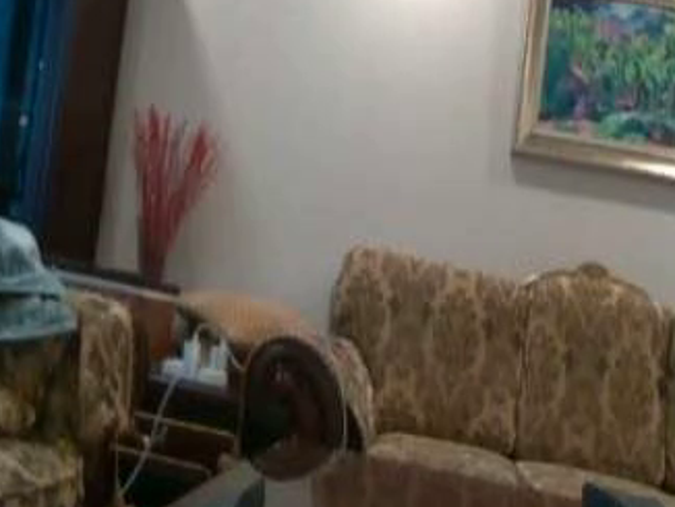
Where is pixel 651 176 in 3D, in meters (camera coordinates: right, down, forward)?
(1.340, -0.247, 2.788)

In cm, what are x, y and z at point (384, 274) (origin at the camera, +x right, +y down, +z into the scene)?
(18.6, 6.1, 265.2)

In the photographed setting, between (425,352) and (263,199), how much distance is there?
0.960 m

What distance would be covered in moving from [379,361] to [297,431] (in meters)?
0.617

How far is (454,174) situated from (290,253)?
767 mm

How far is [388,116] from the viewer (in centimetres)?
300.6

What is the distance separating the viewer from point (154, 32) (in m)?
3.227

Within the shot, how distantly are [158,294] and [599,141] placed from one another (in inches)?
73.23

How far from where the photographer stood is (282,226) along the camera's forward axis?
3.044 m

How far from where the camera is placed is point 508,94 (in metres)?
2.923

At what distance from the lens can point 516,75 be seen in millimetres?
2922

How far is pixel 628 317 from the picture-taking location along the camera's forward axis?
249.4cm

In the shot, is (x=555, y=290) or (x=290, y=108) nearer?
(x=555, y=290)

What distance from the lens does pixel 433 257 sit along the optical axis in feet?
9.573

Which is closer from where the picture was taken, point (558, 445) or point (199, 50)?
point (558, 445)

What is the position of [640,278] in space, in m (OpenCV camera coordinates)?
(1.286, 0.078, 2.763)

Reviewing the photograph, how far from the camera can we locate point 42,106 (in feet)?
9.254

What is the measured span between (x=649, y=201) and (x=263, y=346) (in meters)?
1.746

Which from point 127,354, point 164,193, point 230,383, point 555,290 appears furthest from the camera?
point 164,193

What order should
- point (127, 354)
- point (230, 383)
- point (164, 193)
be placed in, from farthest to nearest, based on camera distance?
1. point (164, 193)
2. point (230, 383)
3. point (127, 354)

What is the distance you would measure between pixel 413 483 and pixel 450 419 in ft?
3.894

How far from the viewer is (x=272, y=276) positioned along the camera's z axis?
303.0cm

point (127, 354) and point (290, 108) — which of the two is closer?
point (127, 354)
